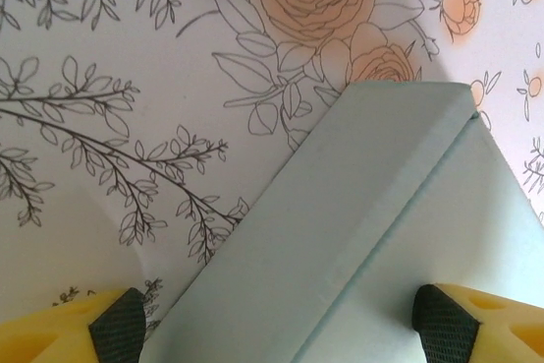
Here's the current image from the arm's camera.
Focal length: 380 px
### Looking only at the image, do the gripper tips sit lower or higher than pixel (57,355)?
higher

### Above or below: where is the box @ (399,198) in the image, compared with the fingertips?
above

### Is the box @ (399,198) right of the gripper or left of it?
right

